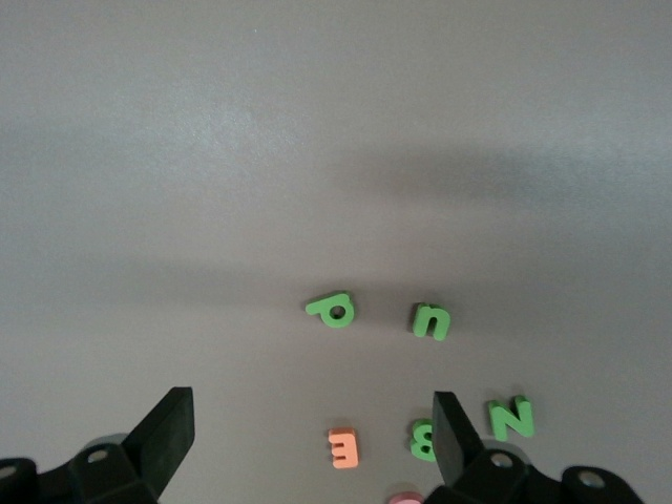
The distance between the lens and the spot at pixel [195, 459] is 33.6 centimeters.
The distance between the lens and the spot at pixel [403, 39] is 25.6 centimeters.
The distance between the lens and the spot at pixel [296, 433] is 32.7 centimeters.
